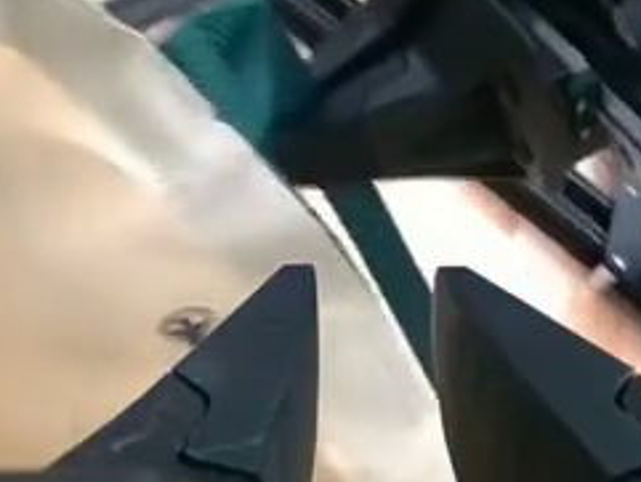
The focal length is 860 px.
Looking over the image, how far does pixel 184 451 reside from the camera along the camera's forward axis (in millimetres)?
64

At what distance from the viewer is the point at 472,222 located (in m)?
0.540

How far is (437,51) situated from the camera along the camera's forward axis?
20.3 cm

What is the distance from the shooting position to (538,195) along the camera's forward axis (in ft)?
1.886

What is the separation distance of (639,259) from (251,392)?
547mm

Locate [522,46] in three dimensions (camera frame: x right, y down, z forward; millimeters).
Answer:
(44, -42, 185)

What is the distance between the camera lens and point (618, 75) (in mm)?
191

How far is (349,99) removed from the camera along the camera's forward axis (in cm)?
20.7

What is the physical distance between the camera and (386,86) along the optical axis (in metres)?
0.205

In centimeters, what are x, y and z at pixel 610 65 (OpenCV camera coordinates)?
(6.5, -4.0, 19.1)

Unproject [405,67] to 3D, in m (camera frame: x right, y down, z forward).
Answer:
(0.020, -0.042, 0.205)

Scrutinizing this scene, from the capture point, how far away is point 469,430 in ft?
0.304

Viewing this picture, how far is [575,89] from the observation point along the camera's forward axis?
0.624ft
